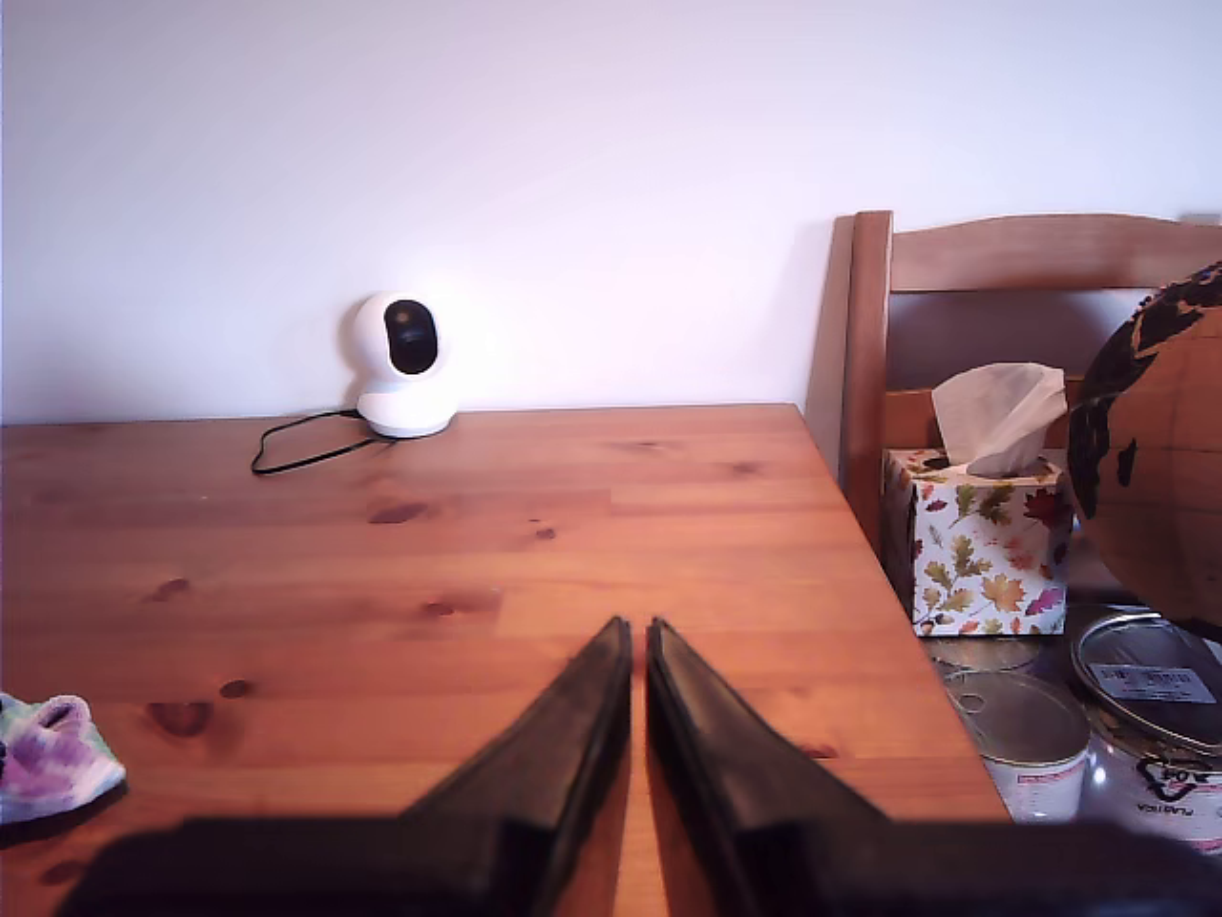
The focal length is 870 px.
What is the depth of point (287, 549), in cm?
56.3
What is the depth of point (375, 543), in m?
0.57
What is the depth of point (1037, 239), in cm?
72.7
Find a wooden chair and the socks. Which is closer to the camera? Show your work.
Wooden chair: pixel (1041, 255), depth ≈ 73.1 cm
Socks: pixel (54, 755), depth ≈ 34.1 cm
Depths: 34.1 < 73.1
Answer: socks
